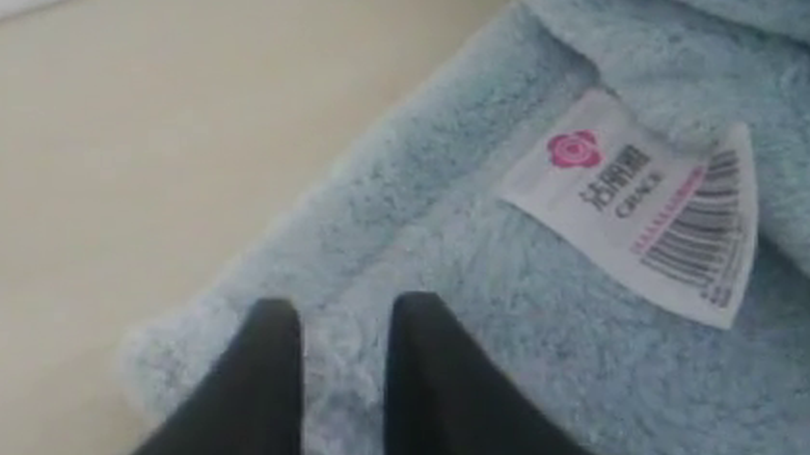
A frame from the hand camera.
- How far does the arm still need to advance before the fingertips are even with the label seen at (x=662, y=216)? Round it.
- 4 cm.
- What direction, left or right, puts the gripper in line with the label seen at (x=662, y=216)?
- Right.
